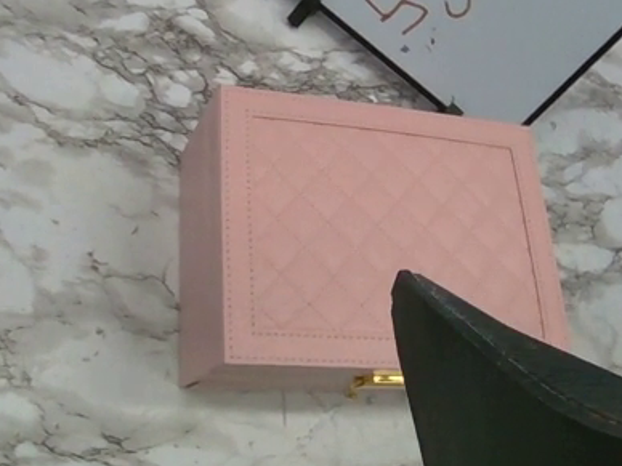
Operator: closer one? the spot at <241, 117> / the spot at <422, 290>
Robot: The spot at <422, 290>
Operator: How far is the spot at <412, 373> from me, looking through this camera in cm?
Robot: 13.9 cm
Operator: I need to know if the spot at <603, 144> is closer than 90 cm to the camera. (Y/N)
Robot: Y
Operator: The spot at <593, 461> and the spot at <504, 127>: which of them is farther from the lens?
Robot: The spot at <504, 127>
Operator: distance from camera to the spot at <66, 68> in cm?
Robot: 49.5 cm
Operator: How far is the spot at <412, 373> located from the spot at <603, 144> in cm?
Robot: 61.3 cm
